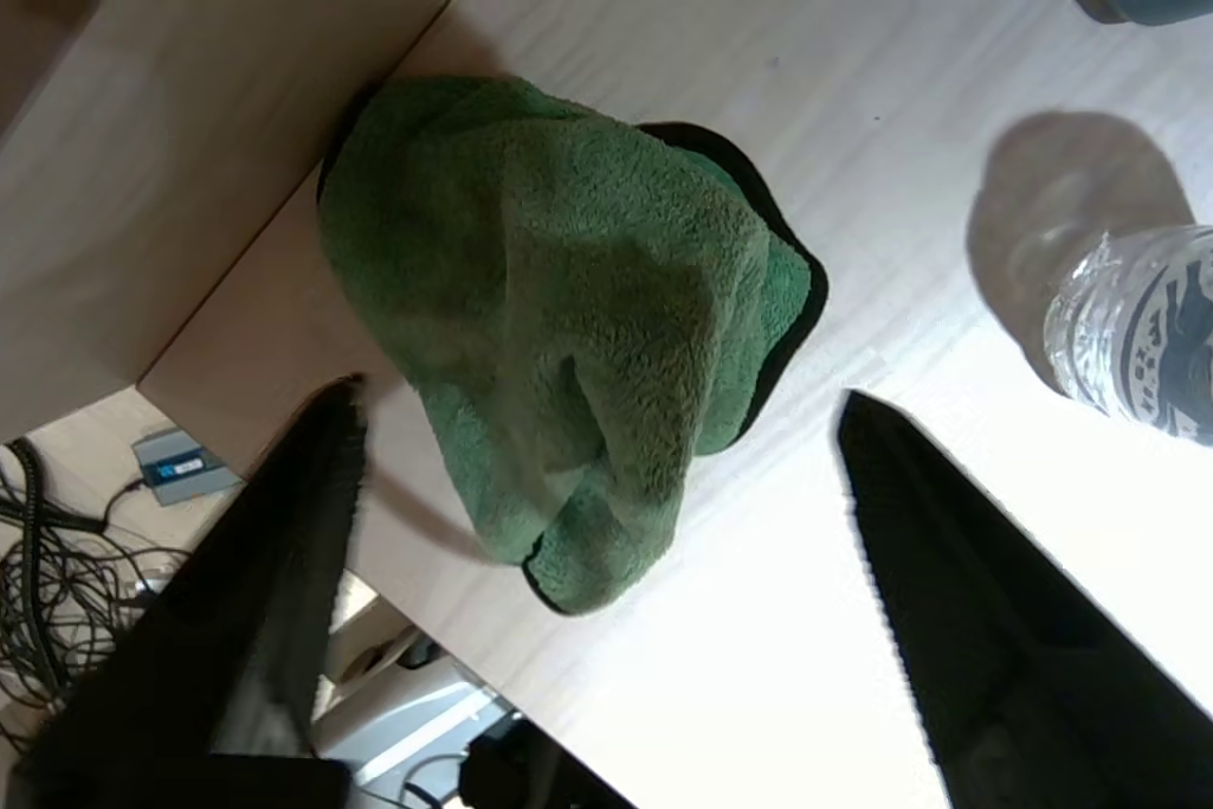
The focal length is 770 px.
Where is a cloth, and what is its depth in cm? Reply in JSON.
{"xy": [568, 308], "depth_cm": 17.8}
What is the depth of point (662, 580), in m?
0.313
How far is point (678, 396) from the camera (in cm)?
17.6
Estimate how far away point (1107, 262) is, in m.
0.245
